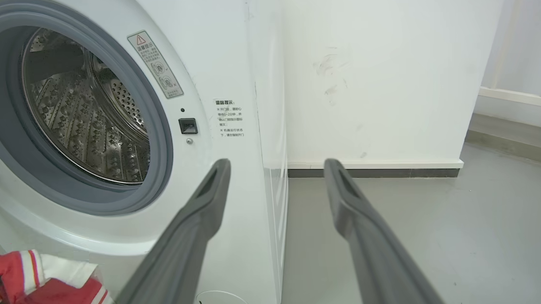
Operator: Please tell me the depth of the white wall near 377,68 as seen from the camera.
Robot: approx. 791mm
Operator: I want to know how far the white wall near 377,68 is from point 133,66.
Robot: approx. 745mm
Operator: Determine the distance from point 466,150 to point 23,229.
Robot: approx. 1562mm
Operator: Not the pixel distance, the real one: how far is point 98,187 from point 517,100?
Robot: approx. 1760mm
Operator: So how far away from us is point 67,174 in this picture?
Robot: approx. 472mm
